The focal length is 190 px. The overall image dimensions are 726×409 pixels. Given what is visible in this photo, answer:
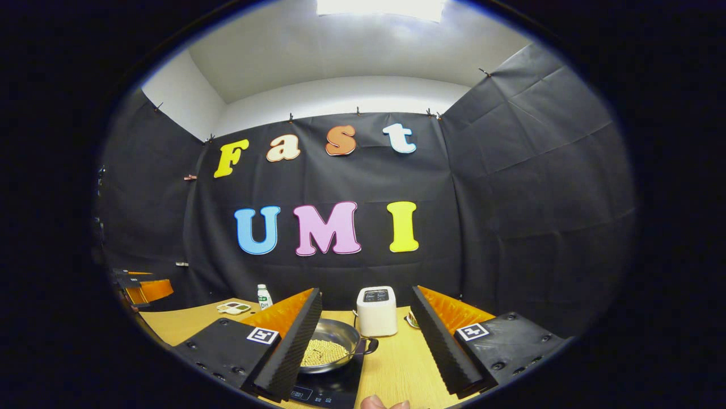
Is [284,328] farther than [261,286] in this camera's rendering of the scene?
No

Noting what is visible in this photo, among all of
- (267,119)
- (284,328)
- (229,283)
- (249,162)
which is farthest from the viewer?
(267,119)

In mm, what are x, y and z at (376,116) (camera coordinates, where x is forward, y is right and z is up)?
(1186, 92, 777)

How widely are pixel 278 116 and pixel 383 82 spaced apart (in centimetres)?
119.5

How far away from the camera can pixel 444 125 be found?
44.42 inches

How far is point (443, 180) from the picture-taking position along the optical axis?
1055mm

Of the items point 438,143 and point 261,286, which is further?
point 438,143

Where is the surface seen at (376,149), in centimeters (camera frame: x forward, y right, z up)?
(110.3, 7.6, 42.9)

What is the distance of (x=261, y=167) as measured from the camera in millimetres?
1046

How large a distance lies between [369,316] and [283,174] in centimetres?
100.8

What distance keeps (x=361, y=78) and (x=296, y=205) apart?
1749 mm

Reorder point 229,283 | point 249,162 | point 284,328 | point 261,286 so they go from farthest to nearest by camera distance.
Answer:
point 249,162
point 229,283
point 261,286
point 284,328

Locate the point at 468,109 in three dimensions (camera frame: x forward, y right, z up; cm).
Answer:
(86.5, 66.7, 72.1)

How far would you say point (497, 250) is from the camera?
736 mm

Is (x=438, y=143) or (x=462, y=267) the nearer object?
(x=462, y=267)

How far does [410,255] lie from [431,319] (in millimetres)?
924

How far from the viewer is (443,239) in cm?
97.7

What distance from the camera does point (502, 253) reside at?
0.70 meters

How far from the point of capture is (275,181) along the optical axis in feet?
3.45

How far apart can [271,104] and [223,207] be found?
3.929 feet

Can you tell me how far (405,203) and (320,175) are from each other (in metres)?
0.54

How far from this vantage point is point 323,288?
36.42 inches

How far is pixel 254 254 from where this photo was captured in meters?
0.94
